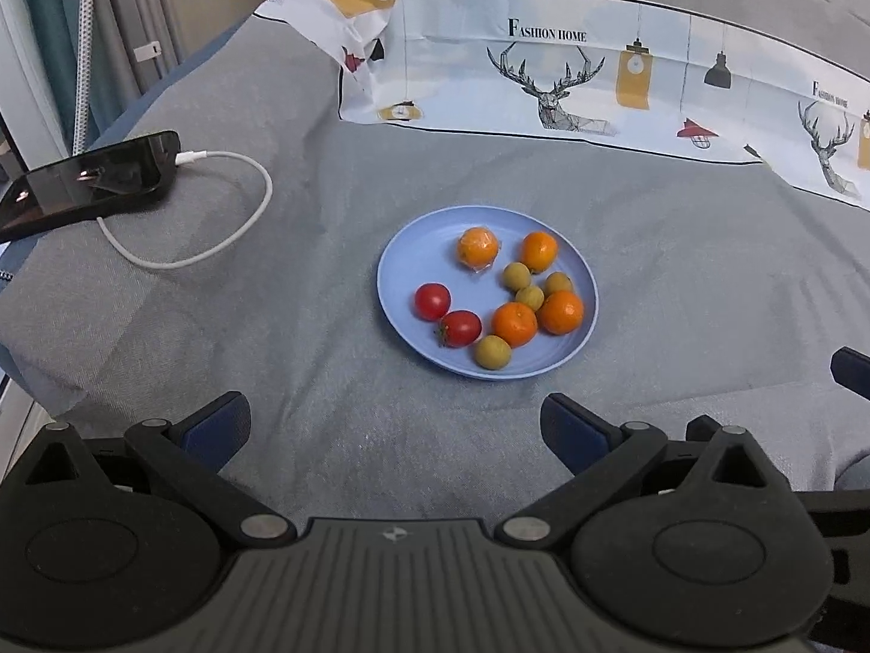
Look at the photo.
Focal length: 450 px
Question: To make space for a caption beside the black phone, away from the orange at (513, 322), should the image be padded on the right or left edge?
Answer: Left

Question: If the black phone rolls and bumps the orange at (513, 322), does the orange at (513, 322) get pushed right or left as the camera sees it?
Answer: Right

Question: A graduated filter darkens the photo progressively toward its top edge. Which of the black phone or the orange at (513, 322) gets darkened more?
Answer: The black phone

